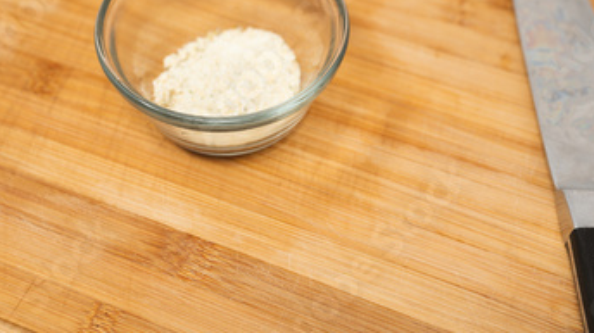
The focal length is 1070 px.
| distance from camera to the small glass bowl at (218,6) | 16.6 in |
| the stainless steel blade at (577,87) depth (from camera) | 15.5 in |
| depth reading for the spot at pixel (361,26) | 16.6 in |
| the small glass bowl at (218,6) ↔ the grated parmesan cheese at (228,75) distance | 1.8 in |
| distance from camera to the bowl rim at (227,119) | 13.8 in |
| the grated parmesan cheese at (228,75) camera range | 15.1 in |
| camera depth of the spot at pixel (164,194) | 14.6 in |
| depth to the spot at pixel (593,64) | 15.8 in |
